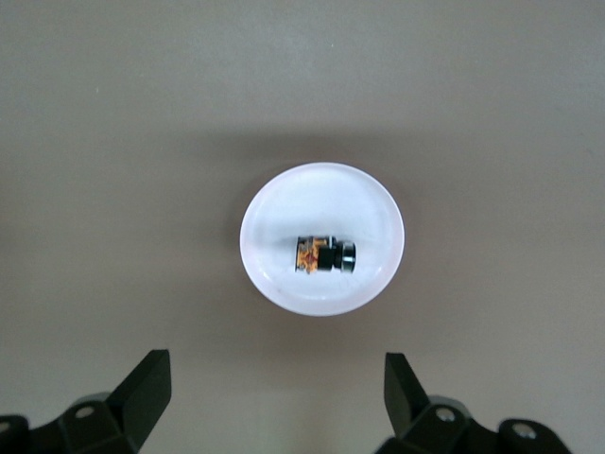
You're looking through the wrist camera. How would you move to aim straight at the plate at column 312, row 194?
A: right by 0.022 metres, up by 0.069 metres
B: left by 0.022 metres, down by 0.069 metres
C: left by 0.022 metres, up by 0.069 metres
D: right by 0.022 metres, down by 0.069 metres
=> A
